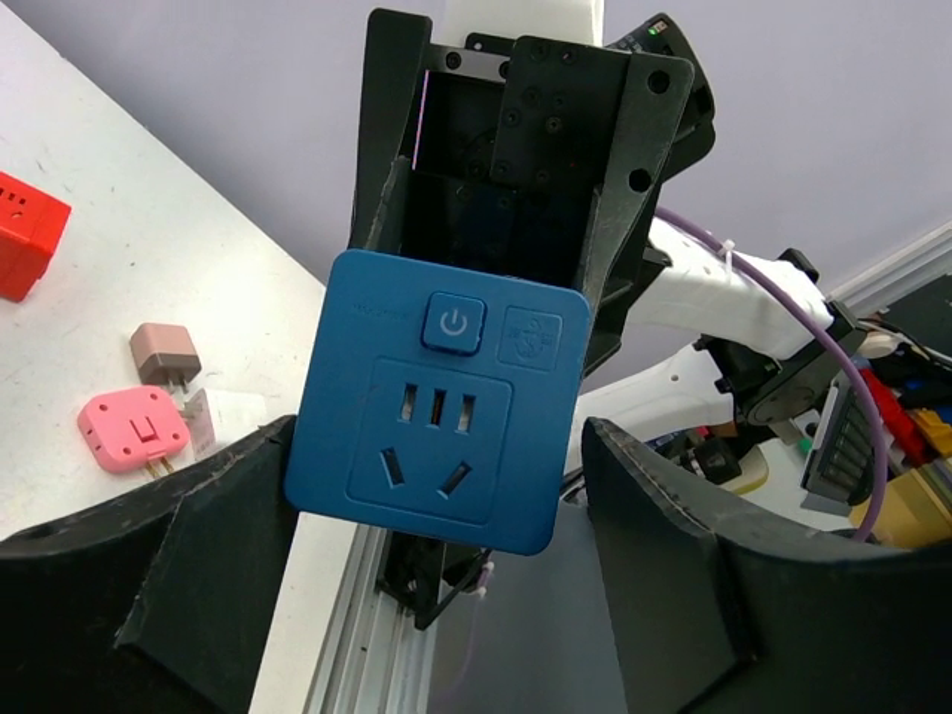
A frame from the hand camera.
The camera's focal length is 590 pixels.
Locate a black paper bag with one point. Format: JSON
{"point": null}
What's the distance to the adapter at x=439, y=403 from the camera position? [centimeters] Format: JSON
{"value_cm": 12.6}
